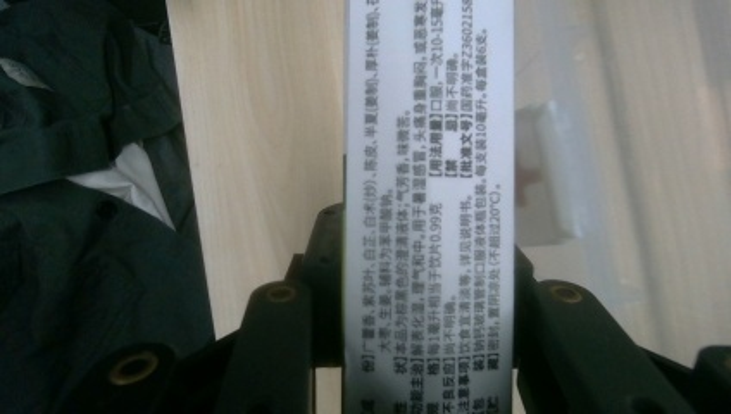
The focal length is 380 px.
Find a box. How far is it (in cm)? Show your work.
Position in the image: (430, 199)
Endpoints: (345, 206), (512, 206)
Span in the image = 512 − 345 = 167 px
Actual span ≈ 3.1 cm
Distance from the camera = focal length × actual span ÷ span in the image = 380 × 3.1 ÷ 167 = 7.1 cm
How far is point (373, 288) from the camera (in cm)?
6.8
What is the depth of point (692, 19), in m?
0.26
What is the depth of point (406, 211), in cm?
6.8
